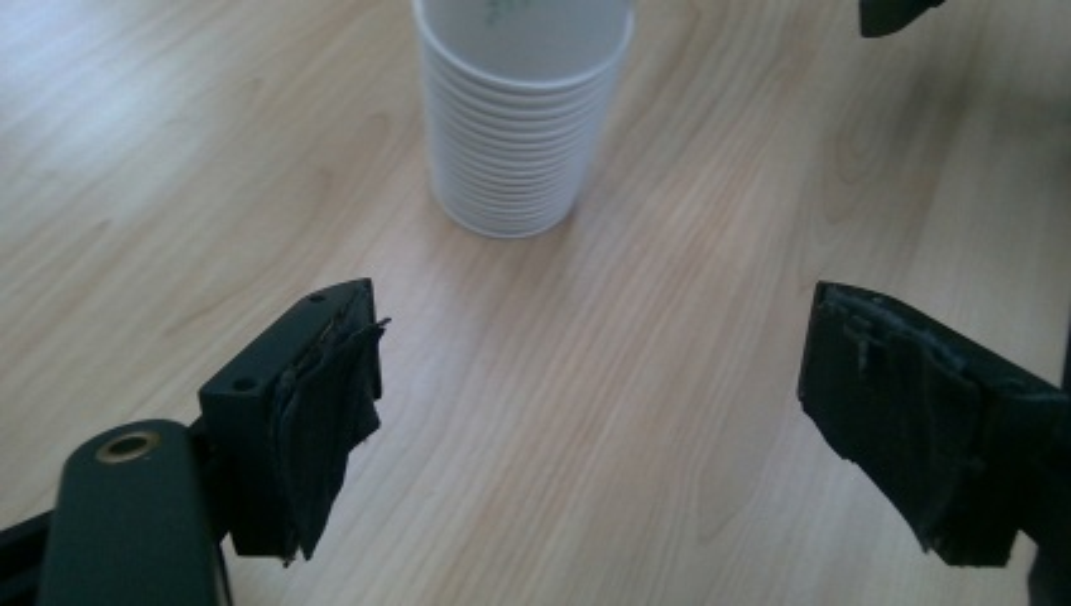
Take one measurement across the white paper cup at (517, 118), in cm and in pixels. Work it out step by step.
Actual size ≈ 6.8 cm
Edges: (425, 118), (604, 118)
Size in pixels = 604 - 425 = 179 px
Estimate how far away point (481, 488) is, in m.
0.211
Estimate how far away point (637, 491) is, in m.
0.217
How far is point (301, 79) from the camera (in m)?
0.278
